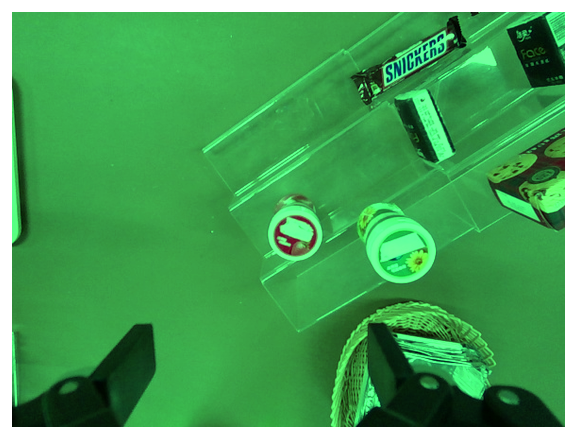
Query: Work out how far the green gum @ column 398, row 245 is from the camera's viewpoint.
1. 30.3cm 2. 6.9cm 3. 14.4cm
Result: 1
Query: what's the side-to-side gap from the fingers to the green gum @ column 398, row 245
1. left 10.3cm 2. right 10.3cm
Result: 2
